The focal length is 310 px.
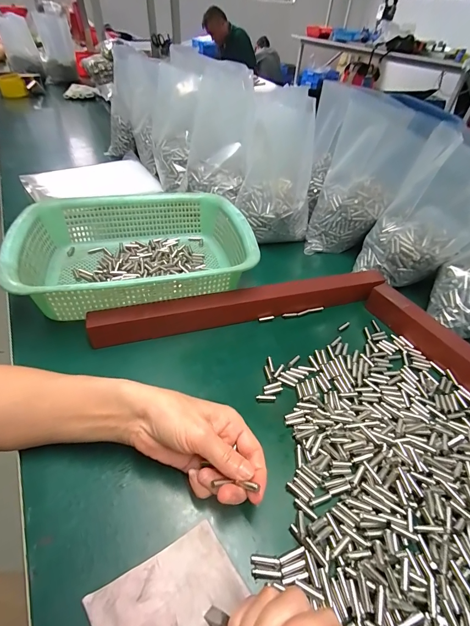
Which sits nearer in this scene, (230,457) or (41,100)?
(230,457)

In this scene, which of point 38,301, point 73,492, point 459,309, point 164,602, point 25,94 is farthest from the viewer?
point 25,94

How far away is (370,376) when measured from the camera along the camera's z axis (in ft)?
1.194

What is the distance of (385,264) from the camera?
0.463 m

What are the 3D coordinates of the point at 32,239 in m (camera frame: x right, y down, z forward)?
(-0.268, -0.097, 0.412)

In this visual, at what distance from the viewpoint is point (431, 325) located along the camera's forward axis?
389 mm

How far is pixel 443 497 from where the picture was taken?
27.0cm

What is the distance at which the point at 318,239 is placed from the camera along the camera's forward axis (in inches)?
21.49

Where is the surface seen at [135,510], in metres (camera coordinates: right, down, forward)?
(-0.081, 0.160, 0.258)

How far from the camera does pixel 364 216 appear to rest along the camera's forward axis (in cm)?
49.1

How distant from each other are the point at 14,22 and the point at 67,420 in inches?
63.23

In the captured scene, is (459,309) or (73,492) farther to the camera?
(459,309)

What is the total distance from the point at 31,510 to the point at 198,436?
147mm

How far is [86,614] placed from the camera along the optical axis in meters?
0.210

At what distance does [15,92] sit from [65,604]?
153.6 cm

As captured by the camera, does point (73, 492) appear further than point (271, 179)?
No

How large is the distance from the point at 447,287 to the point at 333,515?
31.7 cm

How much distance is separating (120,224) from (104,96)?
0.954m

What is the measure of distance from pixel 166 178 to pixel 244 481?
61.3cm

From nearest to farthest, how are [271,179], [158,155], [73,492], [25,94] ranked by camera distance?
[73,492] < [271,179] < [158,155] < [25,94]

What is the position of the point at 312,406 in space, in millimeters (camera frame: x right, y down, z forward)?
(80, 96, 323)

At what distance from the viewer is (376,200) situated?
1.636 ft

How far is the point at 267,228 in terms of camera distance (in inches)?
20.36
